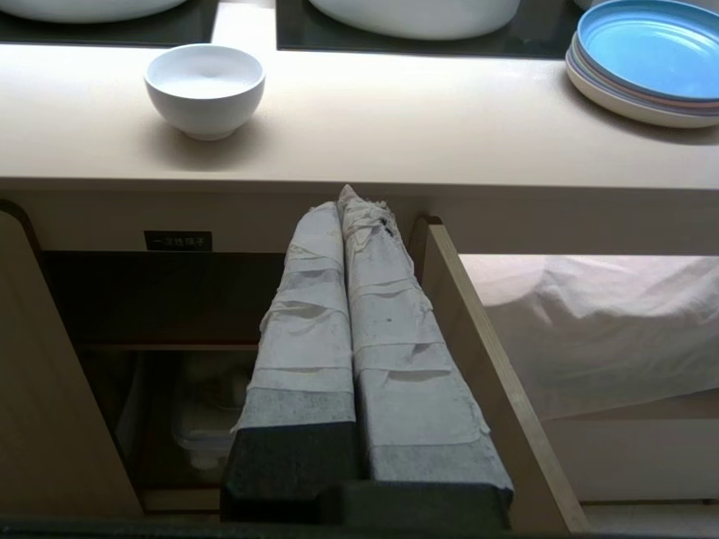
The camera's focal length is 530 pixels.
Can I get the width of the white bowl at pixel column 206, row 79? About 10.4 cm
Compute the depth of the black label in camera coordinates. About 55.6 cm
